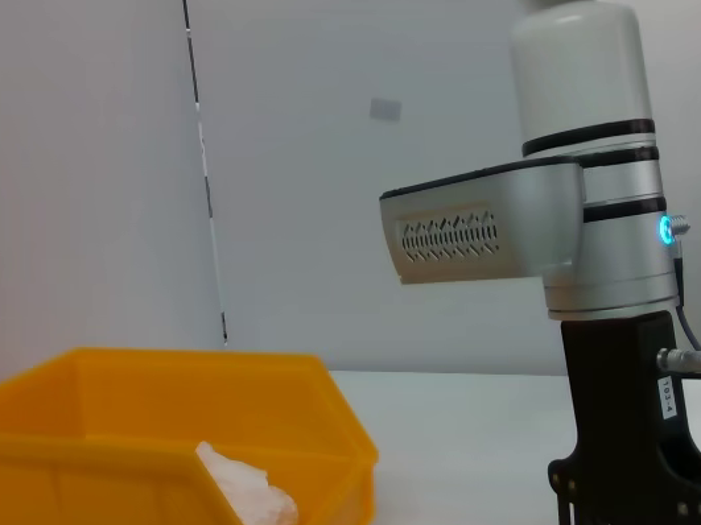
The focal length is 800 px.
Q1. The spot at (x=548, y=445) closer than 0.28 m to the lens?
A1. No.

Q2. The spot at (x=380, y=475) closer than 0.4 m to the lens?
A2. No.

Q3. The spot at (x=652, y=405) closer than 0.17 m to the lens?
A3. No.

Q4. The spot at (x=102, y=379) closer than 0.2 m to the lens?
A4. No.

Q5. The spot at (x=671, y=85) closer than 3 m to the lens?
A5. Yes.

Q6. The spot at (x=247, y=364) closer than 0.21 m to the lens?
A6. No.

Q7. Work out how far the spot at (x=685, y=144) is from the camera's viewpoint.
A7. 2.218 m.

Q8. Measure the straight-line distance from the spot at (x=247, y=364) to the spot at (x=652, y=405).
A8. 0.239 m.

